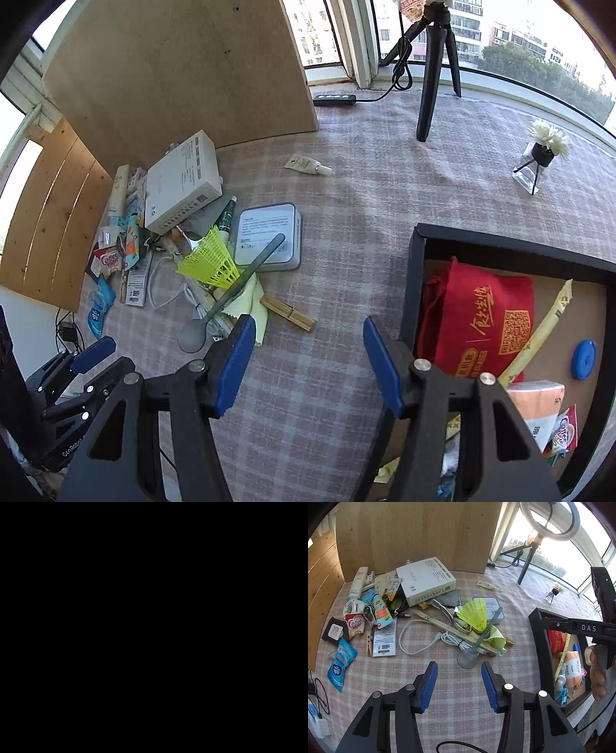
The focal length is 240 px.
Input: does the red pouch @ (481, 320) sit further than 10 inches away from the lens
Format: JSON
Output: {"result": false}
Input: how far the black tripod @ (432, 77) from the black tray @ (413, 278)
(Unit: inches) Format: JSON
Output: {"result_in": 9.3}
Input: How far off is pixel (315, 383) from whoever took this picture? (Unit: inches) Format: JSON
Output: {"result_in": 8.1}
